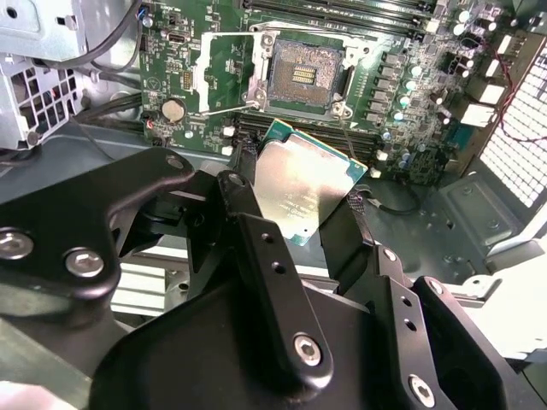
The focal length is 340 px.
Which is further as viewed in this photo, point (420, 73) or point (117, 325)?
point (420, 73)

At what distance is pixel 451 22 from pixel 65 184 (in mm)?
303

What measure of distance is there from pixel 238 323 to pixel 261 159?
0.079 m

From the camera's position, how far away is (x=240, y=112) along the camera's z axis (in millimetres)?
317

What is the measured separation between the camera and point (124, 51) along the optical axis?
302 mm

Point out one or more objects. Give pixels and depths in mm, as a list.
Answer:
- thin locking lever (224, 110): 313 mm
- cpu cover (203, 65): 243 mm

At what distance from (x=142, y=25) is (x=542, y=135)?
1.035 ft

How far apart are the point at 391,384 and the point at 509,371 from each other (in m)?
0.044

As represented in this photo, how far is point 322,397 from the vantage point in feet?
0.206

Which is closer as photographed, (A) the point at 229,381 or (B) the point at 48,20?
(A) the point at 229,381

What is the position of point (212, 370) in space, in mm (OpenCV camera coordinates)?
(-11, 30, 59)

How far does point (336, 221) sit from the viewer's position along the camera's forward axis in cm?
14.9

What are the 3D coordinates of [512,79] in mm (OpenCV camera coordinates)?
(191, -98, 266)

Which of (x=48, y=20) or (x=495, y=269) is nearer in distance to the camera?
(x=48, y=20)

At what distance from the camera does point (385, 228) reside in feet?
0.963

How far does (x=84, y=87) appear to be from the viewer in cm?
32.3

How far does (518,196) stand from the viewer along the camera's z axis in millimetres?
246

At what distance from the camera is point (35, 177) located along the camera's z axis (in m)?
0.268
